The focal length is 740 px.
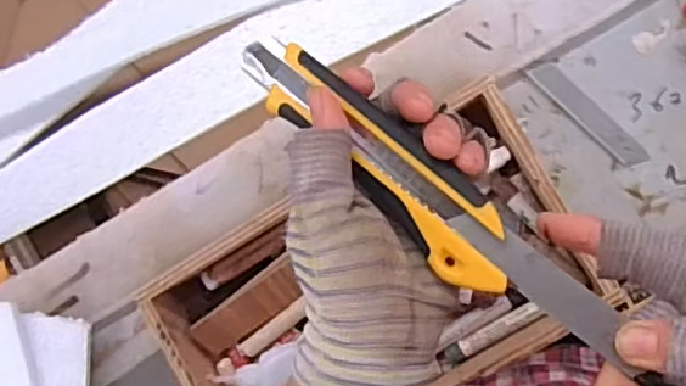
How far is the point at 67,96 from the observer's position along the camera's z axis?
0.578m

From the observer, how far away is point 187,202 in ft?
1.773

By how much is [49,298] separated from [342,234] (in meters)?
0.351

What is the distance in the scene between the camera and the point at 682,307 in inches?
11.32

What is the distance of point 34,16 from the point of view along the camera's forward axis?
0.995 metres

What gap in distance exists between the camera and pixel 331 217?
0.937ft

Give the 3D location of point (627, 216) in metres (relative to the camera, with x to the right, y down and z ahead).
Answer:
(0.199, 0.016, 0.516)

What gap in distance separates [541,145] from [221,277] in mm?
244

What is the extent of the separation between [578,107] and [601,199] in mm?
66

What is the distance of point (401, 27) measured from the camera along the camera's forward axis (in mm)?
549

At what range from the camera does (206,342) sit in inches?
20.92

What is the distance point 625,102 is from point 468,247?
0.277 metres

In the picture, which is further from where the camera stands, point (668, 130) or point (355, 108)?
point (668, 130)

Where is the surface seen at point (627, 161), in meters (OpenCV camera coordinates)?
(0.198, -0.022, 0.516)

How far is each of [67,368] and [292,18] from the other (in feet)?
0.999

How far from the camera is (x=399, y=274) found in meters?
0.297

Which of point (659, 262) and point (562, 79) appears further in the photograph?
point (562, 79)

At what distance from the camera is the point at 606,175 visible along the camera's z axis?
516 millimetres

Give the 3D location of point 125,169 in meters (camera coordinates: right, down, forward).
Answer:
(-0.166, -0.017, 0.571)

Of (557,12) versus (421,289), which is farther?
(557,12)

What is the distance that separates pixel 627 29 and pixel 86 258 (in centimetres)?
42.2
